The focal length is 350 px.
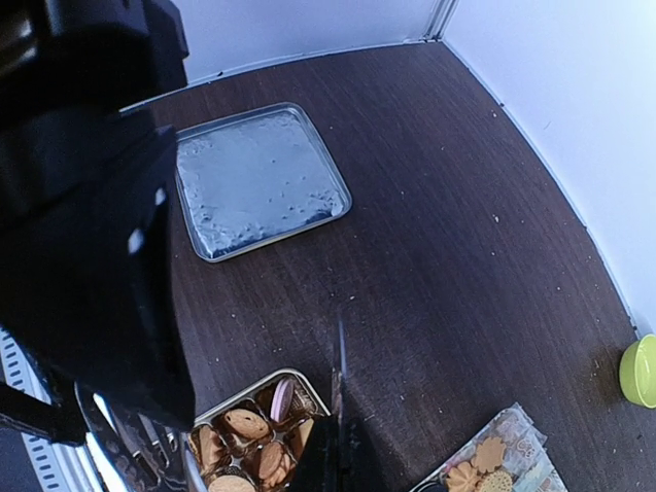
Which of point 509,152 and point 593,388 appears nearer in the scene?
point 593,388

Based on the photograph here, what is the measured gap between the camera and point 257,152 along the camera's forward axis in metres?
0.420

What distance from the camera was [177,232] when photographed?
367 mm

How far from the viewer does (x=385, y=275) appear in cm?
38.8

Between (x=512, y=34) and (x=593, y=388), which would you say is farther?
(x=512, y=34)

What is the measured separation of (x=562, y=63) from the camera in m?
0.416

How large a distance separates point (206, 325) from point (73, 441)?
27.7cm

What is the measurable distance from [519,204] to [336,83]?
0.329 m

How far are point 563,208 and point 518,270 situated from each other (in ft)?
0.565

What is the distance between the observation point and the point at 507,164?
1.609 ft

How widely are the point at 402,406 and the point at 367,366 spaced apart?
5.8cm

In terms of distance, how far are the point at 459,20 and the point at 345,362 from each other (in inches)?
25.69

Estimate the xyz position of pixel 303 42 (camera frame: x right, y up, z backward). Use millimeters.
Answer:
(-42, 340, -516)

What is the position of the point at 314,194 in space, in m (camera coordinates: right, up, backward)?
(-0.016, 0.061, -0.409)

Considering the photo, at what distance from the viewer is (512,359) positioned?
0.371m

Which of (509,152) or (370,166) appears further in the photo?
(509,152)

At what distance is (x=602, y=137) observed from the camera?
40.7cm

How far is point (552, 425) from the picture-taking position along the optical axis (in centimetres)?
34.5

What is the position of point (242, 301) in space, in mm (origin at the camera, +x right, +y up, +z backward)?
(-88, -57, -352)

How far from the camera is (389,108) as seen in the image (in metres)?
0.488

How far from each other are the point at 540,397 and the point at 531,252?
20.0cm
